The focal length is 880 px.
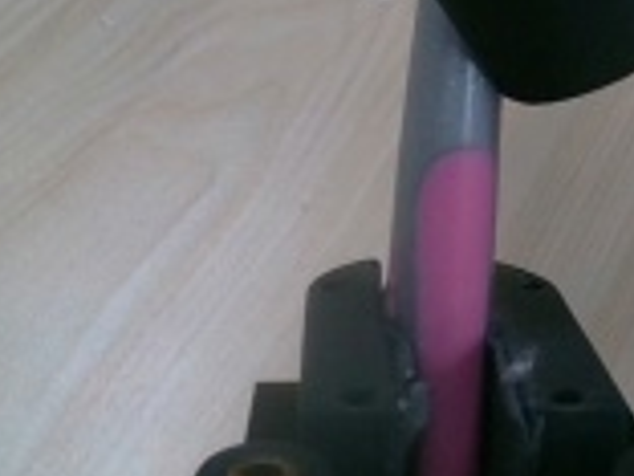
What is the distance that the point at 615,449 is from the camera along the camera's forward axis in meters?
0.072

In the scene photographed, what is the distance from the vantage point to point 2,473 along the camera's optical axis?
0.171 m

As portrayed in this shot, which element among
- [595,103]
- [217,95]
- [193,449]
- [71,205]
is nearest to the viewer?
[193,449]

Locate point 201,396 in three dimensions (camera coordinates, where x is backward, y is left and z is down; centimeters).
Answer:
(-18.6, 2.4, 3.4)

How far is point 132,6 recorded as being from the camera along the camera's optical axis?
0.236 meters

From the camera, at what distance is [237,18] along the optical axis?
241 millimetres

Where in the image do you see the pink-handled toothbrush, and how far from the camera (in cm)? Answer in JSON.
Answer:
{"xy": [445, 323], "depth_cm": 8.1}

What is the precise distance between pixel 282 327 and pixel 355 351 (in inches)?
4.55

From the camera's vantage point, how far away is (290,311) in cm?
20.0

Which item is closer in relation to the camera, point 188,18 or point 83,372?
point 83,372

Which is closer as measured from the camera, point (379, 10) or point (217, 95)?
point (217, 95)

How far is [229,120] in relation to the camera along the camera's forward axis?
224mm

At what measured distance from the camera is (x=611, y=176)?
23.9cm

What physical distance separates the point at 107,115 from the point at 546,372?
162mm

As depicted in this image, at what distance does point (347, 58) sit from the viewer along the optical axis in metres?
0.241

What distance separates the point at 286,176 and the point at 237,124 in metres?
0.019

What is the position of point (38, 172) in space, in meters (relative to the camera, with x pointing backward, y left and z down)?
(-0.206, 0.064, -0.015)

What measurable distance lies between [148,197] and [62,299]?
32 millimetres
